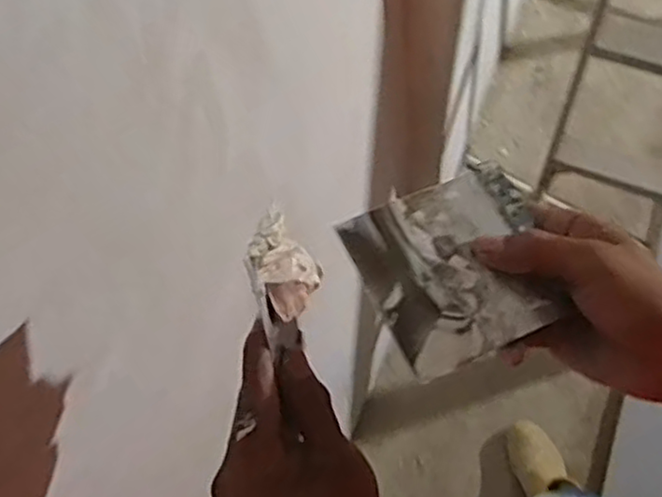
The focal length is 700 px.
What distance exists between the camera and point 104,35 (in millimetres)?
334

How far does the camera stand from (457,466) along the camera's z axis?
149.6cm

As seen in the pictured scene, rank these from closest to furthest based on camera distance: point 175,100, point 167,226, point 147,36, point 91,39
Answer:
point 91,39, point 147,36, point 175,100, point 167,226

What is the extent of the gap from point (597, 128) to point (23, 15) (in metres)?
1.661

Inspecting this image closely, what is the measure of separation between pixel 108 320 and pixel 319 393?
13.4 centimetres

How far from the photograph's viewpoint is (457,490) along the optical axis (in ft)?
4.863

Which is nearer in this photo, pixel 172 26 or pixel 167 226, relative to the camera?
pixel 172 26

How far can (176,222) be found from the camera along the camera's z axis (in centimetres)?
46.1

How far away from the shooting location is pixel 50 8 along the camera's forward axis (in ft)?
0.986

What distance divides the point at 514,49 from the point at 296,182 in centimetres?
141.1

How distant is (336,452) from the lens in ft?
1.260

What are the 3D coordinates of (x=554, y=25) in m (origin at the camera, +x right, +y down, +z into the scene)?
(0.607, -0.608, 1.847)

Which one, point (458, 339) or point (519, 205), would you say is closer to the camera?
point (458, 339)

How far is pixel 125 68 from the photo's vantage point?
35.9cm

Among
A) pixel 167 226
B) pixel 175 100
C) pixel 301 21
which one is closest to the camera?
pixel 175 100

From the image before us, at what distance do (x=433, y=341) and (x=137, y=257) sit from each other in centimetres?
18.7

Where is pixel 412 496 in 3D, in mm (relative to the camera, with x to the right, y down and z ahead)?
(171, 516, 1463)

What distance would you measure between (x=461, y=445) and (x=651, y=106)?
94.2cm

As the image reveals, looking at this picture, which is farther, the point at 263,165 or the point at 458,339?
the point at 263,165

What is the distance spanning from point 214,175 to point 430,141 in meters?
0.570

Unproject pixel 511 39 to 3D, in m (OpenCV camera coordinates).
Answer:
(0.485, -0.563, 1.844)

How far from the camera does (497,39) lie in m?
1.632

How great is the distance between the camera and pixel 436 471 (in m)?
1.487
